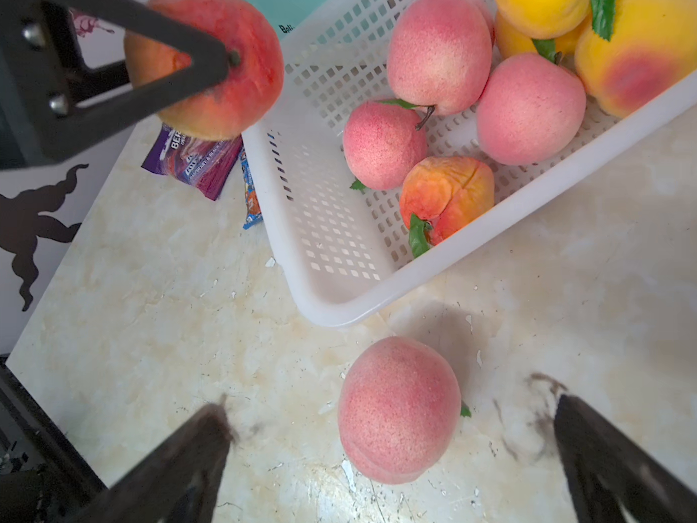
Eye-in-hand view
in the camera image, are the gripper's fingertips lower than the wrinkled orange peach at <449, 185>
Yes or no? Yes.
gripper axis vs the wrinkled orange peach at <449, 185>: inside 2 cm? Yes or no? No
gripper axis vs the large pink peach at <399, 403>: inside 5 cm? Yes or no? No
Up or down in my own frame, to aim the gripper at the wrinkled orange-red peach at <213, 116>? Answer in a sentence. In the gripper frame, the vertical direction toward the wrinkled orange-red peach at <213, 116> is up.
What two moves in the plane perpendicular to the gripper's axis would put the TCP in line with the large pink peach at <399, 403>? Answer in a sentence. To center the large pink peach at <399, 403> on the tool axis, the gripper moves 4 mm right and 84 mm down.
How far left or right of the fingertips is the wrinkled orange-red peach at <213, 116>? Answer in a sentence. For the fingers to line up with the wrinkled orange-red peach at <213, 116>, the hand should shift 93 mm left.
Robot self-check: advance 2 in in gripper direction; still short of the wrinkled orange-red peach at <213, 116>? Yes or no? Yes
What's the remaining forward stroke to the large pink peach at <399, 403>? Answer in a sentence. The remaining forward travel before the fingers are even with the large pink peach at <399, 403> is 71 mm.
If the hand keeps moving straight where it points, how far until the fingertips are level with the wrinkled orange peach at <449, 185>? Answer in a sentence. The forward distance from the fingertips along the gripper's axis to the wrinkled orange peach at <449, 185> is 165 mm.
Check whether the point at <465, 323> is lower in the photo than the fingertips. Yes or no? No.
